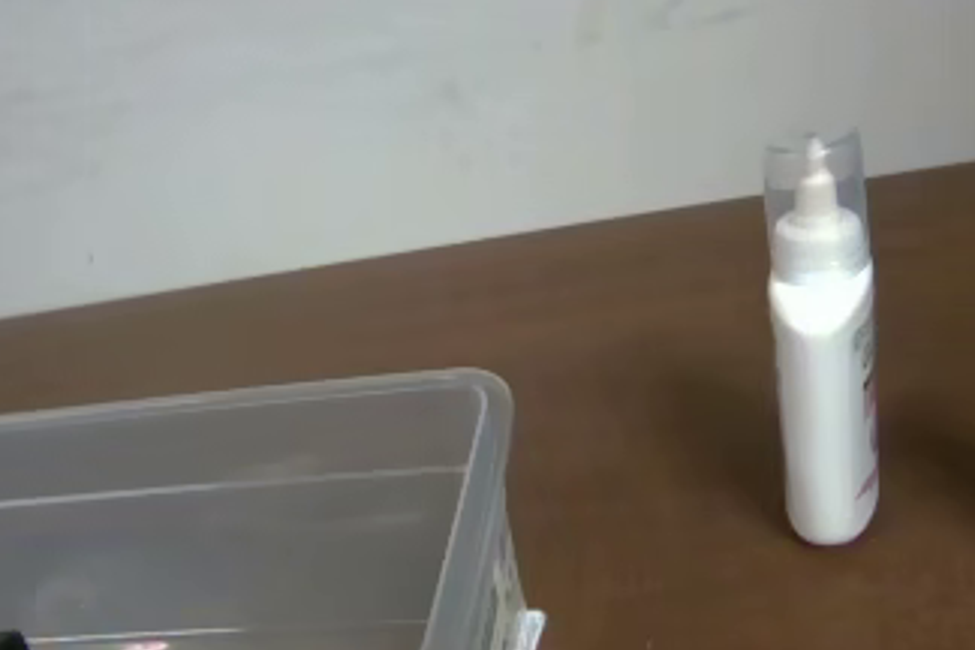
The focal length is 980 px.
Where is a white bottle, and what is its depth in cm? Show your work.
Pixel: (823, 257)
Opposite edges: (777, 345), (873, 341)
Apparent size = √((873 - 777)² + (345 - 341)²) = 96 px
Physical size ≈ 3.0 cm
Depth = focal length · physical size / apparent size = 980 · 3.0 / 96 = 30.6 cm
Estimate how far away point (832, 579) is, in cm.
32.5
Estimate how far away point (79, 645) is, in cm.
37.1
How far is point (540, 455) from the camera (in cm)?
41.8
